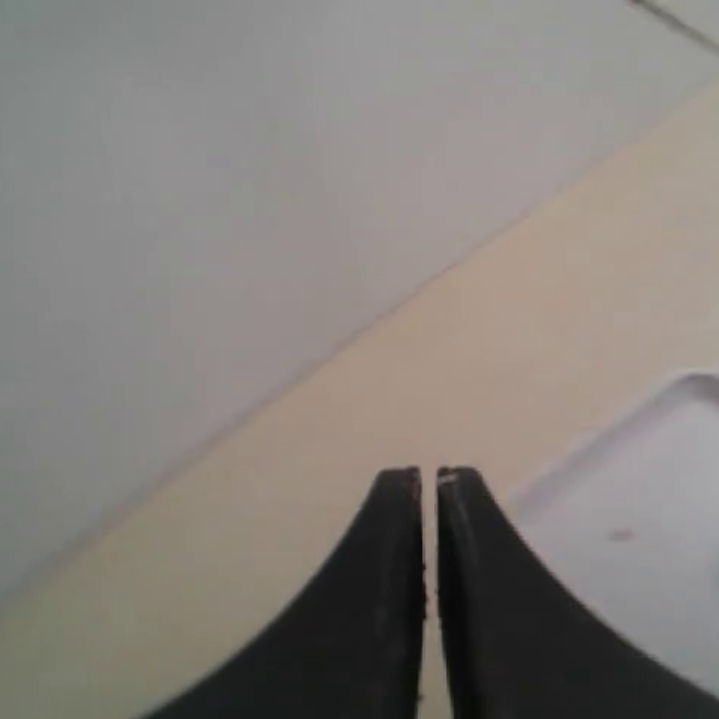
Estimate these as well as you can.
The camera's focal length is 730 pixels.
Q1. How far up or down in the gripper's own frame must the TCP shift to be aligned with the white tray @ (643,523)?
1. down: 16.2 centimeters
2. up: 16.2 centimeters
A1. 1

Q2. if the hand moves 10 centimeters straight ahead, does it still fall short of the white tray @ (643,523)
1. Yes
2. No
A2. 1

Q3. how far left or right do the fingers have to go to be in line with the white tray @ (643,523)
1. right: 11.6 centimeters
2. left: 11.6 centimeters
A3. 1

